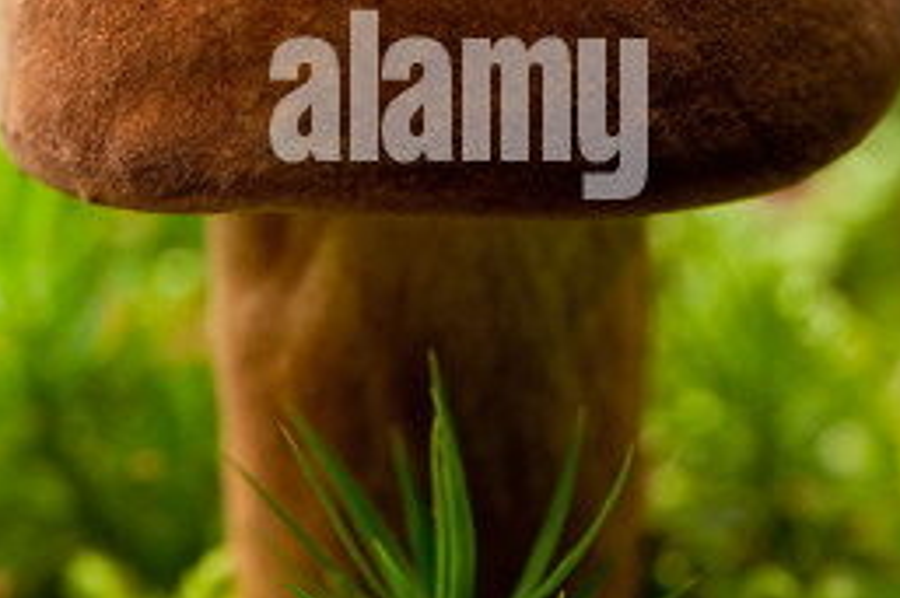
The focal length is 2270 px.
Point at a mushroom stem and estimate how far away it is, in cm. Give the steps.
Pixel: (372, 375)
Endpoints: (218, 375), (639, 375)
Apparent size = 639 - 218 = 421 px
Real size ≈ 2.8 cm
Depth = focal length × real size / apparent size = 2270 × 2.8 / 421 = 15.1 cm
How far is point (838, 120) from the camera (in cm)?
13.5
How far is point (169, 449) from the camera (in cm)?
19.0
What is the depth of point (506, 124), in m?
0.124
